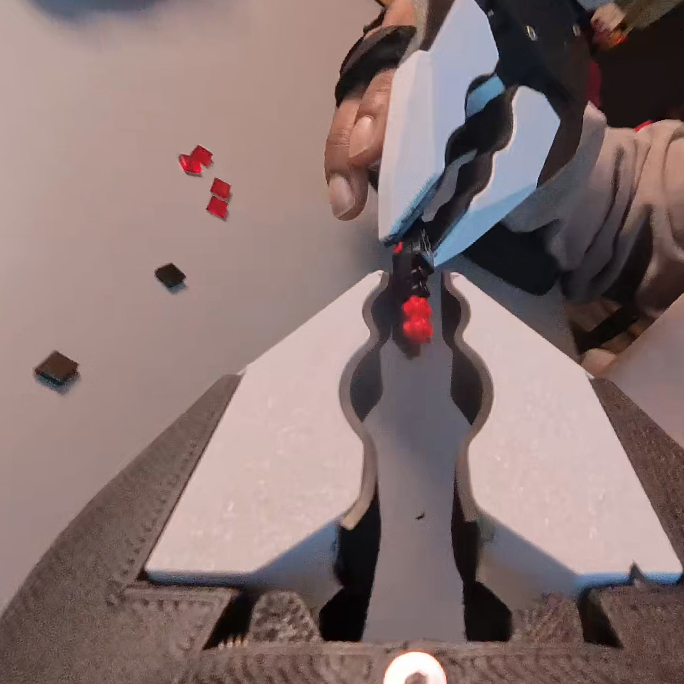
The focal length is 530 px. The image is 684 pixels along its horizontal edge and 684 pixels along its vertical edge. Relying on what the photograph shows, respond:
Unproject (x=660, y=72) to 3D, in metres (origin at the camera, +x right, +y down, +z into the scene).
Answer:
(0.720, -0.604, 1.068)

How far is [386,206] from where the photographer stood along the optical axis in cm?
16.0

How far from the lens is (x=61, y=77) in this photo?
243 millimetres

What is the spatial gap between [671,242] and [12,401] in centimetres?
40.6

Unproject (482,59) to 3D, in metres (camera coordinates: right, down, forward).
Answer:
(0.052, -0.101, 0.181)

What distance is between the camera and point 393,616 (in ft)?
0.582

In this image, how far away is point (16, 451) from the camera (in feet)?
0.500

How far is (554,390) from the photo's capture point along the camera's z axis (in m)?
0.088

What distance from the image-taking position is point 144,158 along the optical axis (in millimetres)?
242

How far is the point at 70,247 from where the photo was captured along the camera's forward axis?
197 millimetres

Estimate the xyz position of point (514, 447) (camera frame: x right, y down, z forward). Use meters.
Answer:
(0.027, 0.016, 0.079)

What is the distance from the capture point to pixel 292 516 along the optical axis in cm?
7.3

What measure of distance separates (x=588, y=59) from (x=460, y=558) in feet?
0.729

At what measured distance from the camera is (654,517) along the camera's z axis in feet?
0.215
